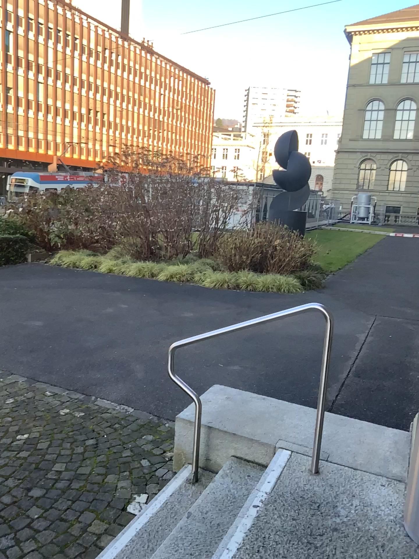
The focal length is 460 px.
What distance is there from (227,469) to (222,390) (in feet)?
2.75

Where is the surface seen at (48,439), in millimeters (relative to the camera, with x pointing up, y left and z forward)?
(-1286, 1249, 3611)

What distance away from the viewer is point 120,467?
3293mm

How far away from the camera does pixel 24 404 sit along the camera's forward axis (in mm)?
4168

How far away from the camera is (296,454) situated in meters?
2.86

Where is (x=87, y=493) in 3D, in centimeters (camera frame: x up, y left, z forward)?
(-142, 78, 299)

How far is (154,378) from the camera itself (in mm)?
4891

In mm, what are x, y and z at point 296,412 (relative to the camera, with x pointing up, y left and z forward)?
(-1019, -645, 3400)

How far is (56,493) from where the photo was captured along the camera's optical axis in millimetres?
2980

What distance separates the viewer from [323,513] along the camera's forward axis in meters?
2.34

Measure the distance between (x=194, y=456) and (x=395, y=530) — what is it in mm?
1317

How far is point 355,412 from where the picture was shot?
4.45 meters

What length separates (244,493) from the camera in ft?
8.62

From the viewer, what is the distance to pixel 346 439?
308 cm
